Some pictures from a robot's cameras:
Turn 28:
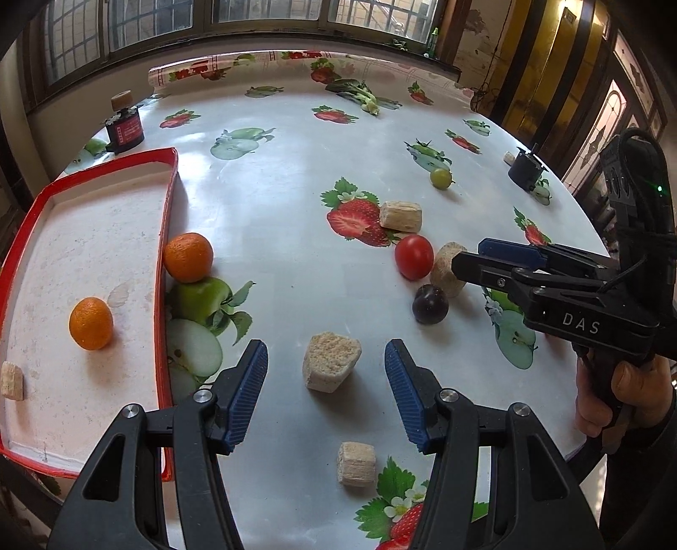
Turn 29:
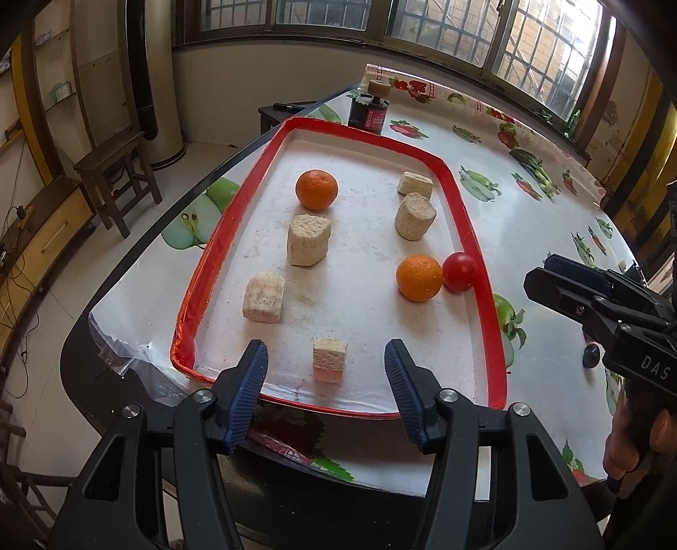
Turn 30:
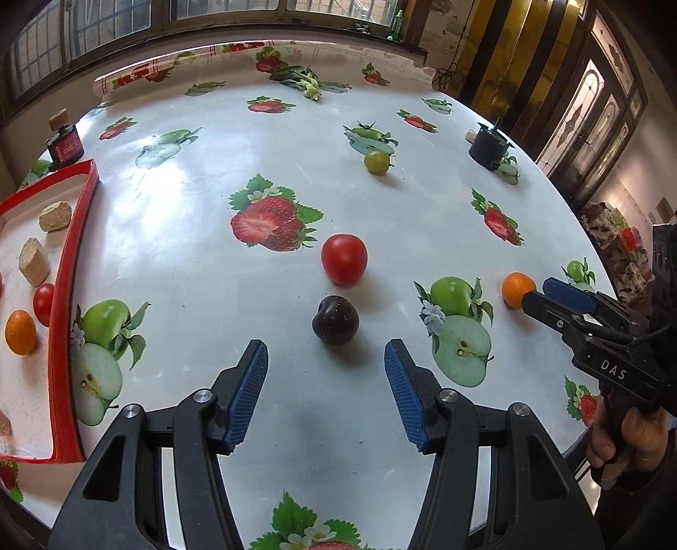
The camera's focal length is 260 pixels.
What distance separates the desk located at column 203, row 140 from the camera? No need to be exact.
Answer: roughly 0.26 metres
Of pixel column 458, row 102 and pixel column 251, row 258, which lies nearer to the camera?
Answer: pixel column 251, row 258
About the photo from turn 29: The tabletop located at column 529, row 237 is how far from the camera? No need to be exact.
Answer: roughly 0.28 metres
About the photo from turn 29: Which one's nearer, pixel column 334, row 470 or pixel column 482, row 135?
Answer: pixel column 334, row 470
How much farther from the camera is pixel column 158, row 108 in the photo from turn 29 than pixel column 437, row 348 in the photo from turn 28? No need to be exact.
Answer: 1.01 metres
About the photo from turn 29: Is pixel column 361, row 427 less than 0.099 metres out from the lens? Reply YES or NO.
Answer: NO
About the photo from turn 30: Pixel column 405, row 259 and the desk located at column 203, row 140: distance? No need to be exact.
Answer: roughly 0.27 metres
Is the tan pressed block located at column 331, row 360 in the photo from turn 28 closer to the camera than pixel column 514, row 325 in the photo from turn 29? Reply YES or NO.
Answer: YES
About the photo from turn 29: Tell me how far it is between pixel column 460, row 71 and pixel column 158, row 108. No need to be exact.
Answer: roughly 1.81 metres
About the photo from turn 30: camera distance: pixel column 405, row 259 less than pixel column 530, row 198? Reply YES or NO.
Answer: YES
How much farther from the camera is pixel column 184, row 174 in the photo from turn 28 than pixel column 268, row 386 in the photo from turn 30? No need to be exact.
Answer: 0.11 metres
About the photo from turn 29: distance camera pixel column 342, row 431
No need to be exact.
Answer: roughly 0.13 metres
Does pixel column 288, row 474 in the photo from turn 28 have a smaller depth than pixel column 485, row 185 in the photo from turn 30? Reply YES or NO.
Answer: YES
